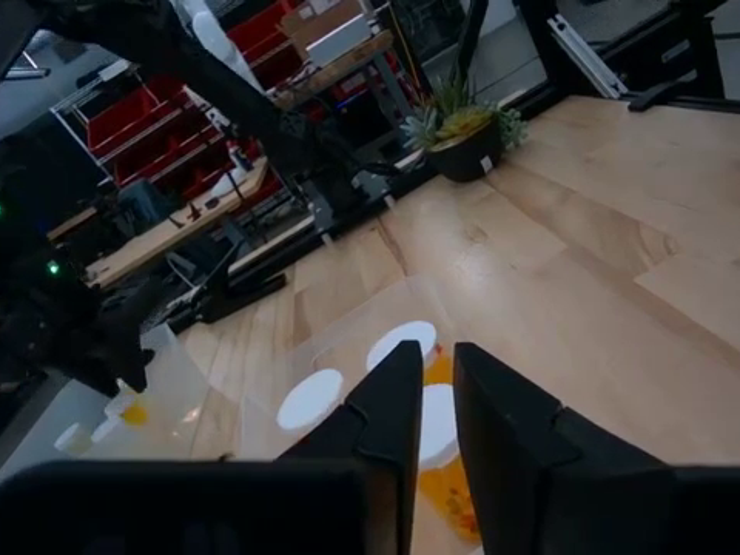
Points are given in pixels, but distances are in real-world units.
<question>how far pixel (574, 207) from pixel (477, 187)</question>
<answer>0.178 m</answer>
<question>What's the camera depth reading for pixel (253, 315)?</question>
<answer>0.655 m</answer>
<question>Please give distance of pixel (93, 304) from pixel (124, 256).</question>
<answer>2.287 m</answer>
